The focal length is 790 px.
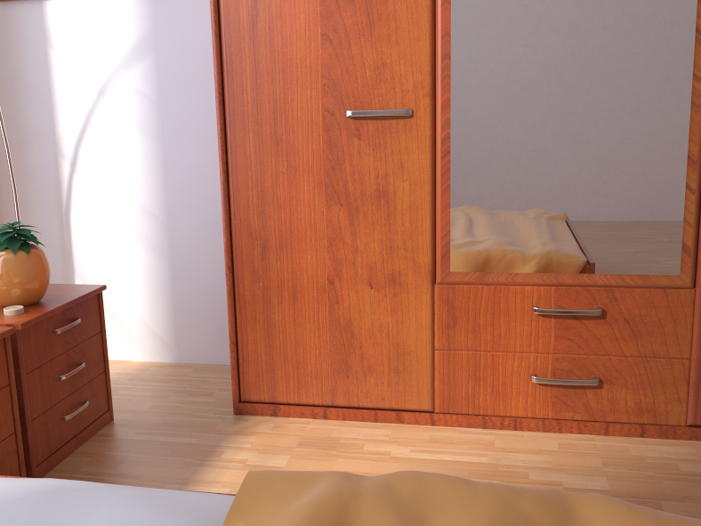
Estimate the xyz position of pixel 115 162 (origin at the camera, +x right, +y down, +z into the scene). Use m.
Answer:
(-0.85, -0.36, 2.83)

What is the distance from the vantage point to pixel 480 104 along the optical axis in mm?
2113

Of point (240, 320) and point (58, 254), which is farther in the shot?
point (58, 254)

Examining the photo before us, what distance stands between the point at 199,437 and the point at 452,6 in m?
1.38

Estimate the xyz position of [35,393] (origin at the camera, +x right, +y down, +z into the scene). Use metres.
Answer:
(-0.81, 0.34, 1.99)

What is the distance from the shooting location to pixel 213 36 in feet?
7.24

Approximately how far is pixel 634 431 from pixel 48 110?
2.24m

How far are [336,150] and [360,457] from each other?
0.84m

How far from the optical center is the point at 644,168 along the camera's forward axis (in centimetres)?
207

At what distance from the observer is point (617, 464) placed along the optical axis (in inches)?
81.0

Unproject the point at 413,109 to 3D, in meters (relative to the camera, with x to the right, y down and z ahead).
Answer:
(0.17, -0.42, 2.15)

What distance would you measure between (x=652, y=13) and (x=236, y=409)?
159 centimetres

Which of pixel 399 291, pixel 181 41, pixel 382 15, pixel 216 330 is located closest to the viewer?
pixel 382 15

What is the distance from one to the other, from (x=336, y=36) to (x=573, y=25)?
614mm

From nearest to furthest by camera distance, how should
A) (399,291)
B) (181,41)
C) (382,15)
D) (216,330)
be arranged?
(382,15) < (399,291) < (181,41) < (216,330)

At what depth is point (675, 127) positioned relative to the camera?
204 centimetres

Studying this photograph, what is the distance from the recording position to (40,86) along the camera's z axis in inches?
111

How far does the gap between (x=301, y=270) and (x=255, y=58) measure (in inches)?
24.1

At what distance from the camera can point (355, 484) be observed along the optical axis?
1236 millimetres

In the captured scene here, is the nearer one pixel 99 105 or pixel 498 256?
pixel 498 256

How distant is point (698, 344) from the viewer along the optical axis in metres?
2.14

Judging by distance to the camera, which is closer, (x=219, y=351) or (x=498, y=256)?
(x=498, y=256)

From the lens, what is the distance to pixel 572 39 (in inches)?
80.4
